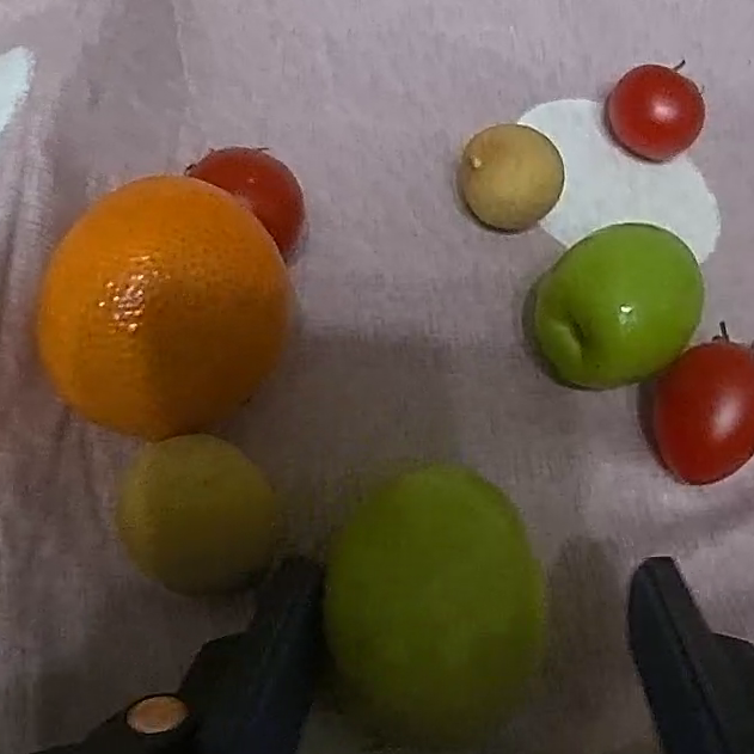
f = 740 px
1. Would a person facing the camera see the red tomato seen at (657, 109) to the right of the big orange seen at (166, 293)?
no
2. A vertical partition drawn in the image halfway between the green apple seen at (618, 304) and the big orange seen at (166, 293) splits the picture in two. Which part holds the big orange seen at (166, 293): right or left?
left
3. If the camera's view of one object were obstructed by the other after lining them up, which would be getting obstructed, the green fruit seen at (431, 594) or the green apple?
the green apple
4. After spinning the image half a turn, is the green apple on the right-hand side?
no
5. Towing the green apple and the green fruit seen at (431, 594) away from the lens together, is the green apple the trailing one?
no
